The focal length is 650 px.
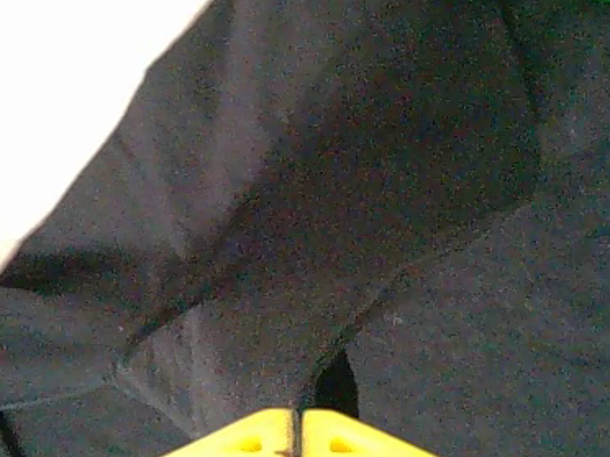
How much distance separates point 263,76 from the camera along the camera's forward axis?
271 mm

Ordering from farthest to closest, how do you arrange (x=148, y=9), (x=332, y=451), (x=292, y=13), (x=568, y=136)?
(x=148, y=9), (x=292, y=13), (x=568, y=136), (x=332, y=451)

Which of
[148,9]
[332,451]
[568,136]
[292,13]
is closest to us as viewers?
[332,451]

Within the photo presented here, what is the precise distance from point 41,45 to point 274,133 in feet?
0.561

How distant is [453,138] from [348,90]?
48mm

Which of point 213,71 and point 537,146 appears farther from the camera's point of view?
point 213,71

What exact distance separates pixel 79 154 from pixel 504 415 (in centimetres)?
25.4

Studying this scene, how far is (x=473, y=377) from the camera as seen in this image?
24.8 cm

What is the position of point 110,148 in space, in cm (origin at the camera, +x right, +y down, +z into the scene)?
(-10.3, -4.3, 33.8)

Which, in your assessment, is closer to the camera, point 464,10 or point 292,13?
point 464,10

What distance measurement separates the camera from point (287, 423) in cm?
8.6

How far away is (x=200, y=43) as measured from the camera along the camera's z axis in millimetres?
288

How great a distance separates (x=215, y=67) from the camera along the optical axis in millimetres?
286

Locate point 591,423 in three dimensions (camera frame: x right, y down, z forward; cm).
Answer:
(9.9, 6.7, 22.6)

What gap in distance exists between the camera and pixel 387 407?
0.272 m

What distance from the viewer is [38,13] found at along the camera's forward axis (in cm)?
35.2

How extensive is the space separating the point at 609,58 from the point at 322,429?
168mm

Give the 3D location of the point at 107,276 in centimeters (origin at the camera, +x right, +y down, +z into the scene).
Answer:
(-10.9, 2.6, 35.4)

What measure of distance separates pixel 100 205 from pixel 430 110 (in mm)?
202

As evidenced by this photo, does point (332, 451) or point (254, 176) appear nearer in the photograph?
point (332, 451)

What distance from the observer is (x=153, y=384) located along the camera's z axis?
333 millimetres

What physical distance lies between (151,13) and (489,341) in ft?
0.696

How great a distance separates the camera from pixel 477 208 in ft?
0.707
